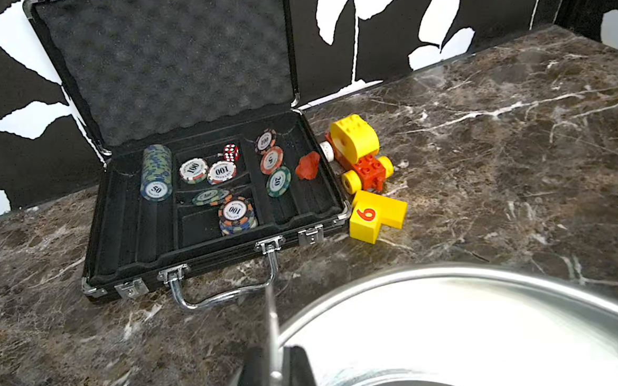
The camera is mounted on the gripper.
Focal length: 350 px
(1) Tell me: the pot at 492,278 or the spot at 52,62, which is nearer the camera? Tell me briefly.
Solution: The pot at 492,278, it seems.
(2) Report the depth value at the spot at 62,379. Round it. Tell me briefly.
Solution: Close to 0.33 m.
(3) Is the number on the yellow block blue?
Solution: No, the number on the yellow block is red.
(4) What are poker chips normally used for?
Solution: Betting in card games
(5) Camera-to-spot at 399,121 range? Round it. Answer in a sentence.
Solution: It's 0.55 m away.
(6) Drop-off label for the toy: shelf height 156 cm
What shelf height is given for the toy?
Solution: 156 cm
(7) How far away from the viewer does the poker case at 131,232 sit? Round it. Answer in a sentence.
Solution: The camera is 0.41 m from the poker case at 131,232.
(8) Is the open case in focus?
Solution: Yes, the open case looks reasonably sharp and clear.
